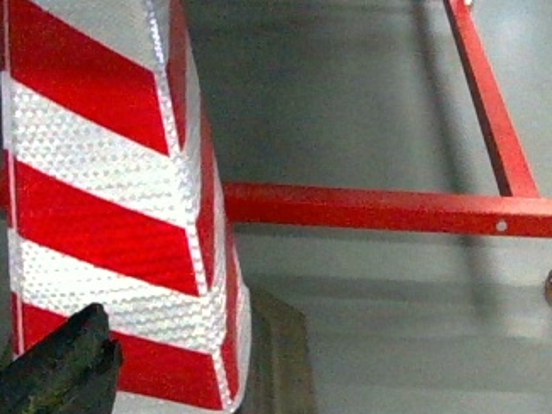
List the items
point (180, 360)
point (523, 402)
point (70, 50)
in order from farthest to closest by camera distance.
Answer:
point (523, 402) > point (180, 360) > point (70, 50)

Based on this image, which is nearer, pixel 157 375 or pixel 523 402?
pixel 157 375

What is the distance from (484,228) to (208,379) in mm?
429

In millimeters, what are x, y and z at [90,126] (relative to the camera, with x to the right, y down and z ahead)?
(-135, -60, 512)

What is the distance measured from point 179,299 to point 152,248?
0.176ft

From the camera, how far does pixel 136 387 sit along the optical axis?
2.046 feet

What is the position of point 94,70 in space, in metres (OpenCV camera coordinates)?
(-0.129, -0.098, 0.494)

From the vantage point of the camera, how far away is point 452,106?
143.9 cm

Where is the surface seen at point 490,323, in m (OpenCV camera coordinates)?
(0.289, 0.157, 0.903)

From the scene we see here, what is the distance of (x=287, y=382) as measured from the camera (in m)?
0.781

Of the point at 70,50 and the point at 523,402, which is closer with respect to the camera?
the point at 70,50

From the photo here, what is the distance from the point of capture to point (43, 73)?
0.494 meters

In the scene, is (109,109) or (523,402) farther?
(523,402)

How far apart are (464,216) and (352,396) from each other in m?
0.266

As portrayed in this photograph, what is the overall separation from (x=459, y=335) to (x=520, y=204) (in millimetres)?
191

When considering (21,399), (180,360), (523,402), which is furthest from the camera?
(523,402)

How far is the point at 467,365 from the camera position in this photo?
0.842 metres

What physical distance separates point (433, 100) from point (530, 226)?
0.657 meters

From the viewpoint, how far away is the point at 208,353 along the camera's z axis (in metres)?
0.615

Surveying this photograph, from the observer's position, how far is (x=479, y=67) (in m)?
1.248

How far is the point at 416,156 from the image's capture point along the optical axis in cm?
125.8

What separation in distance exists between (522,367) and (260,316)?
13.17 inches

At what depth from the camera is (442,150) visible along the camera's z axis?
4.185ft
